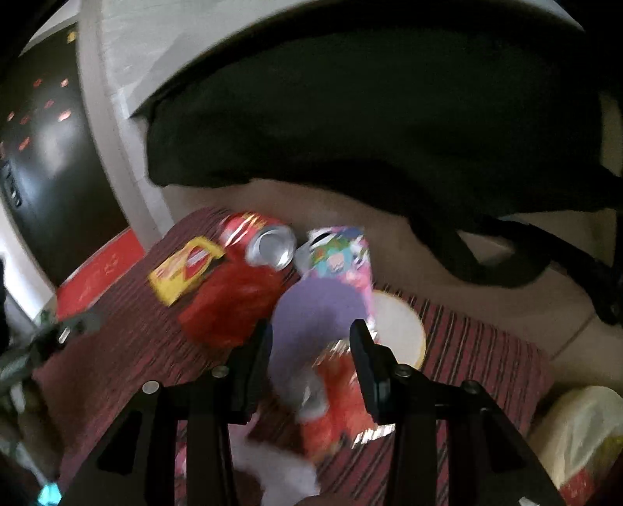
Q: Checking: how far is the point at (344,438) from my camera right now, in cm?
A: About 14.9 centimeters.
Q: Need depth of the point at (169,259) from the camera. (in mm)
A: 295 millimeters.
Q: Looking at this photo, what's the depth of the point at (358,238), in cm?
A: Close to 21.7 centimeters.
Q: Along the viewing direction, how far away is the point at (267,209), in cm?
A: 32.3 centimeters, roughly.
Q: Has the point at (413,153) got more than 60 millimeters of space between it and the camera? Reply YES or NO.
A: YES.
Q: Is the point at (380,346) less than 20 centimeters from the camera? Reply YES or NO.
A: YES.
